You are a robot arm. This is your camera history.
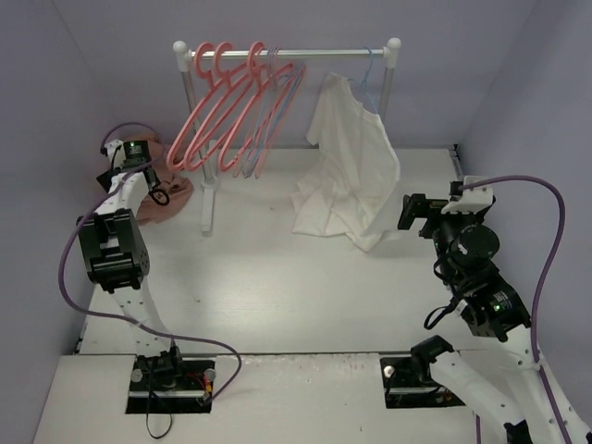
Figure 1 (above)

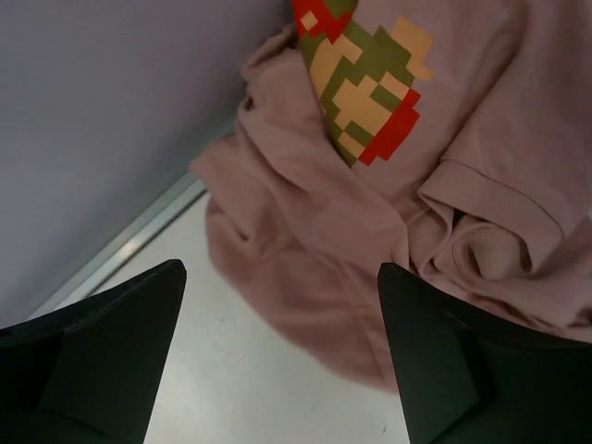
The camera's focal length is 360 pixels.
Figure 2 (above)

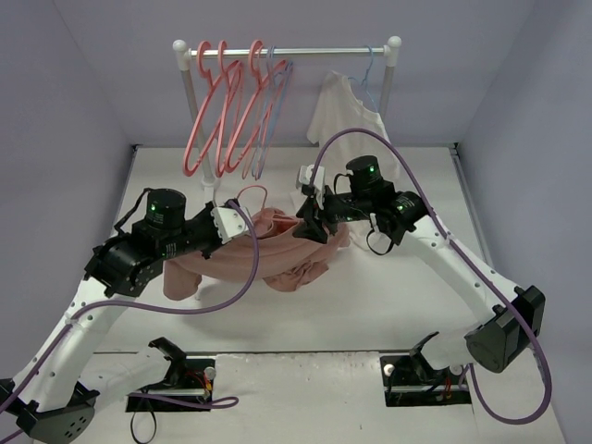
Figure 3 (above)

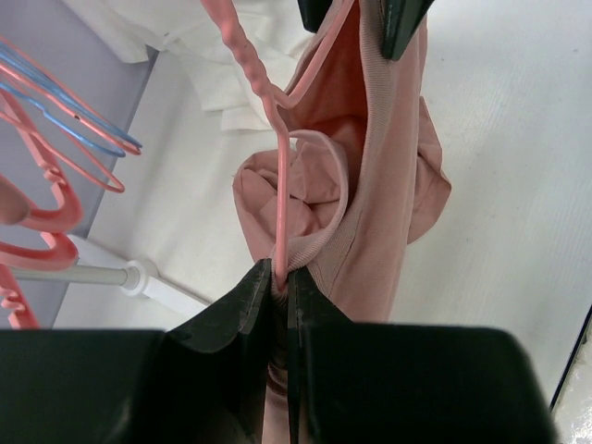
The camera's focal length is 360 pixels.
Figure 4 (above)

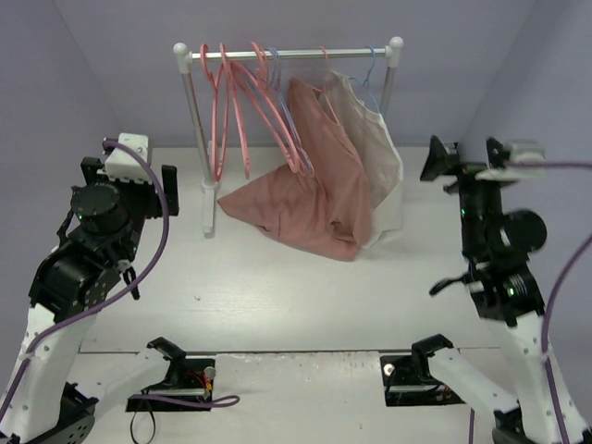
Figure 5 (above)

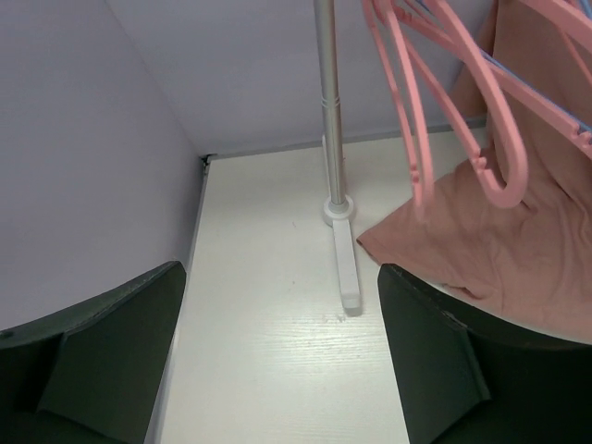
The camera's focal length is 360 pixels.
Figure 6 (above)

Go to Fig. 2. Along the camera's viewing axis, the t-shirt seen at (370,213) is 193 millimetres out.
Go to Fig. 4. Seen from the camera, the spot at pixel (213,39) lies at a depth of 568 millimetres.
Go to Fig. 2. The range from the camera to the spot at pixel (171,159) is 248 millimetres.
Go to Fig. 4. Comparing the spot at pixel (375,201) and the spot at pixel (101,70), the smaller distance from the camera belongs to the spot at pixel (375,201).
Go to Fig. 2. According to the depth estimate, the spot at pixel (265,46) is 211 millimetres from the camera.
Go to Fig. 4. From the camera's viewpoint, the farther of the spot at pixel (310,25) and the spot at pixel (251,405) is the spot at pixel (310,25).
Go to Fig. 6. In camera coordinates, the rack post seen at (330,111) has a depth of 469 millimetres.
